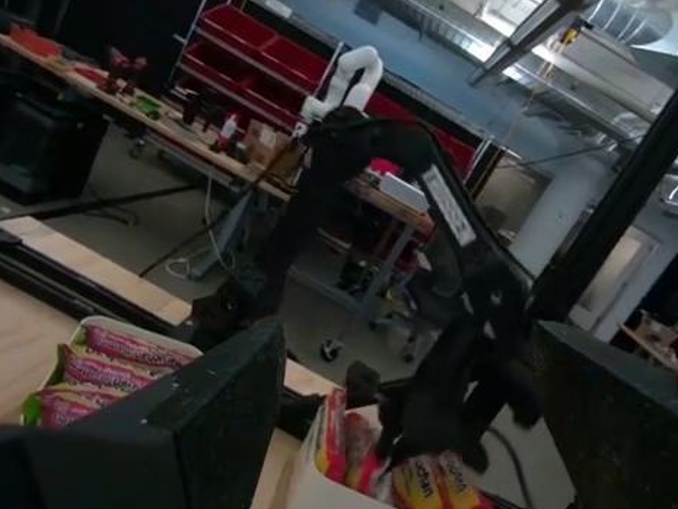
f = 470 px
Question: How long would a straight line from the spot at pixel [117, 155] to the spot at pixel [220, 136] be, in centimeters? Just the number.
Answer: 160.6

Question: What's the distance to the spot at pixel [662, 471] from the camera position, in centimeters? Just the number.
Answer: 6.2

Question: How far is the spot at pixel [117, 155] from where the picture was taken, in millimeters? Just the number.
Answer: 4170

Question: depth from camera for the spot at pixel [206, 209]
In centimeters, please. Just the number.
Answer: 403.9

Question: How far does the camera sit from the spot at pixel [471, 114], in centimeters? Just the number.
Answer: 453.4

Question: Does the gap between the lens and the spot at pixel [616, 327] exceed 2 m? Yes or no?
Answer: yes

